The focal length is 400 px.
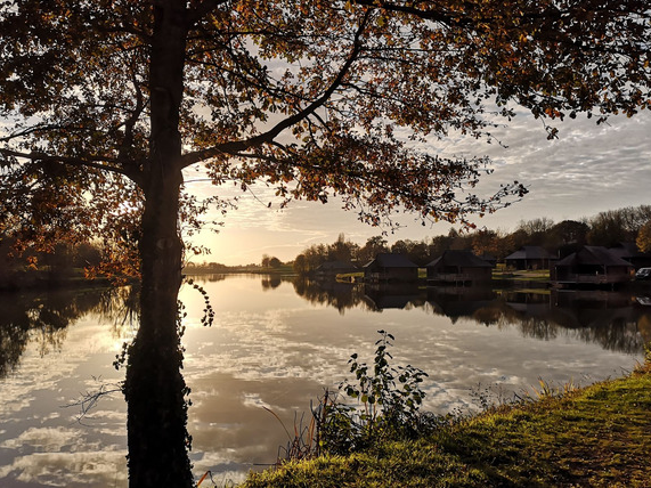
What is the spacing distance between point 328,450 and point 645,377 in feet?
28.2

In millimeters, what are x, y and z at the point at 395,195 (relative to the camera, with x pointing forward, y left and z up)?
(6064, -1048, 729)

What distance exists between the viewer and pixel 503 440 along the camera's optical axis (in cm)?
593

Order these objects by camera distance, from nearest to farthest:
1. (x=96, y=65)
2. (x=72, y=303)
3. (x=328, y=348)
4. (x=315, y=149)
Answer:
(x=315, y=149)
(x=96, y=65)
(x=328, y=348)
(x=72, y=303)

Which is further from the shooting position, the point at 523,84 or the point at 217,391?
the point at 217,391

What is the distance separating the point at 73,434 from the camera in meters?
9.14

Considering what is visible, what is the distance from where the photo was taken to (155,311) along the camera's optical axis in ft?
15.0

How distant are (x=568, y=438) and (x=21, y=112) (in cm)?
945

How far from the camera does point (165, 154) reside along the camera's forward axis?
15.8ft

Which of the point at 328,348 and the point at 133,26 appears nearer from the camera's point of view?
the point at 133,26

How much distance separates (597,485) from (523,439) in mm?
1544

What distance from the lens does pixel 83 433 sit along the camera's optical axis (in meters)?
9.23

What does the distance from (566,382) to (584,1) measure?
1114cm

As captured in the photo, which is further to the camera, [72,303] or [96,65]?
[72,303]

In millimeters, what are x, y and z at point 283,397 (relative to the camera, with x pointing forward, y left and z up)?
(11098, 1170, -4246)

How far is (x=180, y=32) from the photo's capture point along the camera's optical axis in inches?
191

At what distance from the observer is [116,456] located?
8111 millimetres

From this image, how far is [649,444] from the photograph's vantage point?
549 centimetres

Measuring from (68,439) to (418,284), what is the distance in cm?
6245

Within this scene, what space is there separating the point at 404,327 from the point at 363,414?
50.7 ft

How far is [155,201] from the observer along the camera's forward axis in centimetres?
473

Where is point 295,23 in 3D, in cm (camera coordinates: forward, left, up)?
(662, 49, 364)

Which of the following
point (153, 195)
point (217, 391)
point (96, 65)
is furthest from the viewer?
point (217, 391)
